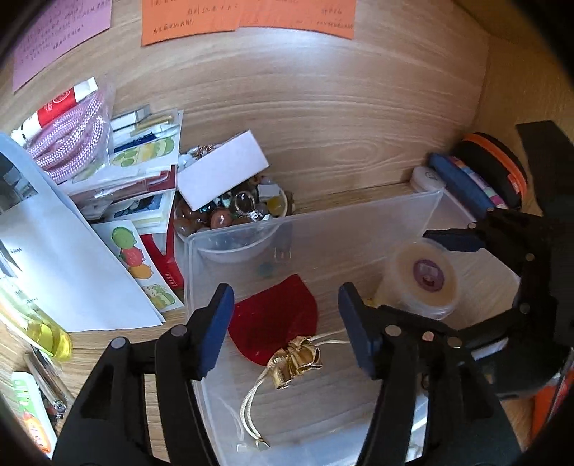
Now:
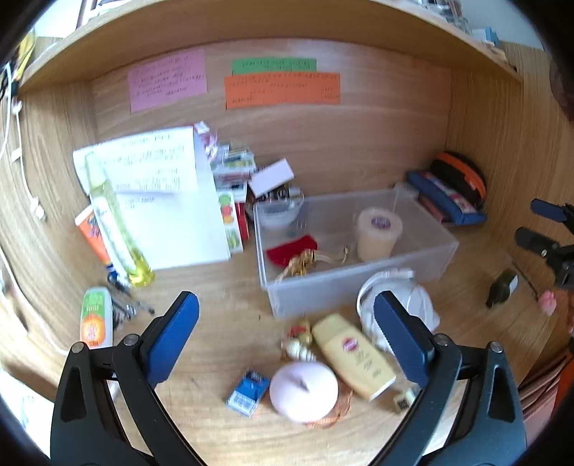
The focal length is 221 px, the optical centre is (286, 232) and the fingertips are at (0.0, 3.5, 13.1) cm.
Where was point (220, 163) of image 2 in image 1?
[104, 161]
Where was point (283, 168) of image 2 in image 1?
[246, 151]
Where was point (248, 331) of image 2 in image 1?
out of view
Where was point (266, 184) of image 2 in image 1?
[211, 185]
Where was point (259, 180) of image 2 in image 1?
[196, 178]
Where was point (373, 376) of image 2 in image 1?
out of view
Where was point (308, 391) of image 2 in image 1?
out of view
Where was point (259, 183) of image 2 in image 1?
[196, 184]
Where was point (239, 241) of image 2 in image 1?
[171, 296]
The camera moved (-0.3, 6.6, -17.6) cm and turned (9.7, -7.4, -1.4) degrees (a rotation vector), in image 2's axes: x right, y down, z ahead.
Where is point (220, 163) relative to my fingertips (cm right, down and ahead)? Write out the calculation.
In image 1: (104, 161)
Lens distortion: too large to triangulate
Depth ~ 29.6 cm
Right of the camera ~ -9.5 cm
Down from the camera ~ -9.8 cm
Offset = (right, down, depth) - fingertips = (-9.5, -9.8, 29.6) - (0.0, 3.5, 13.1) = (-9.5, -13.3, 16.5) cm
Between the fingers? no
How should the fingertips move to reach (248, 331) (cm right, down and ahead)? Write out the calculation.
In image 1: out of view, so can't triangulate
Depth ~ 23.7 cm
Right of the camera ~ -4.5 cm
Down from the camera ~ 11.7 cm
Offset = (right, down, depth) - fingertips = (-4.5, 11.7, 23.7) - (0.0, 3.5, 13.1) = (-4.5, 8.2, 10.6) cm
Between the fingers? no
